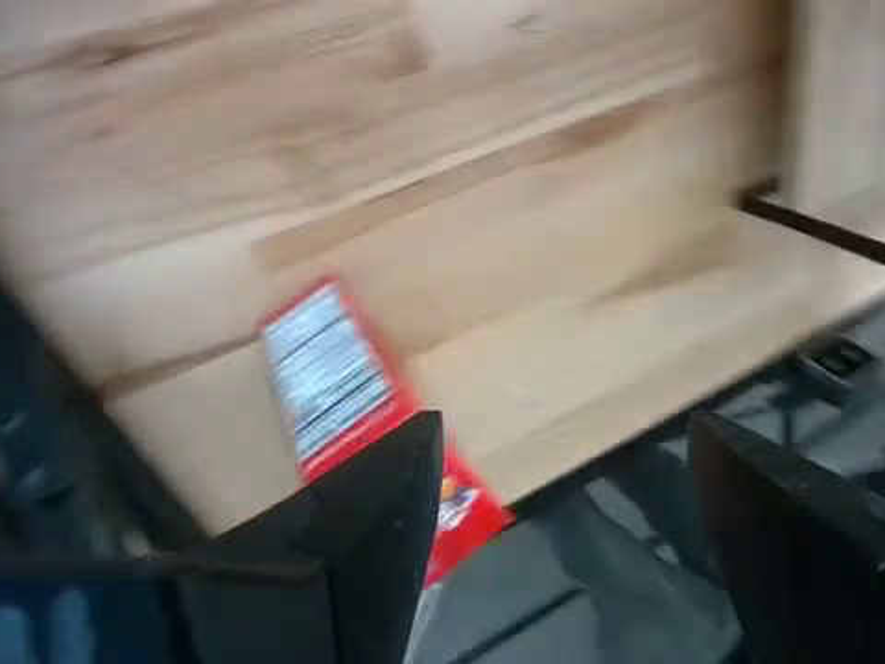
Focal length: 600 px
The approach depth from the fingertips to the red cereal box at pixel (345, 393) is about 94 millimeters.
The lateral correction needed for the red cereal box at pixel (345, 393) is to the left.
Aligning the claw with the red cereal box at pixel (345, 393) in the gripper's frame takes 72 millimeters to the left and 35 millimeters down.
